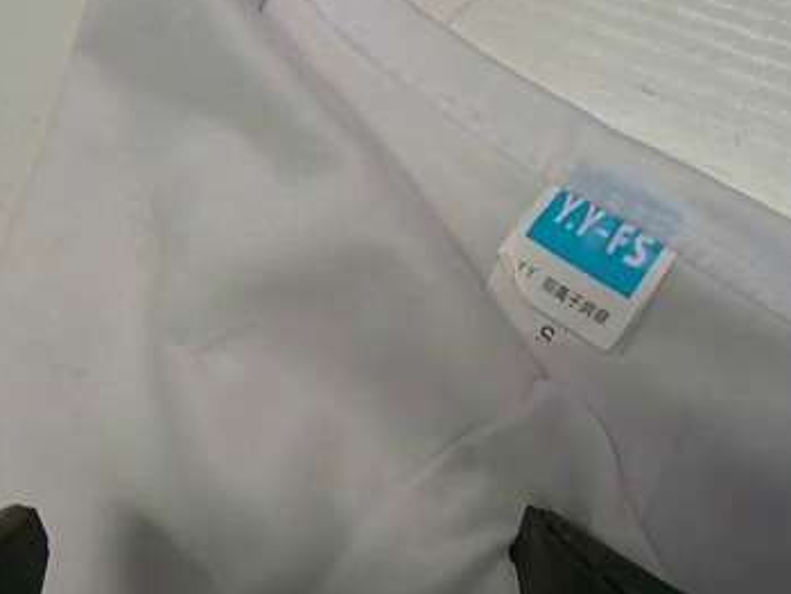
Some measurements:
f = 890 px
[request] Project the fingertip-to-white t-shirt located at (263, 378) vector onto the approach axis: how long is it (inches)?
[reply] 1.3 in.
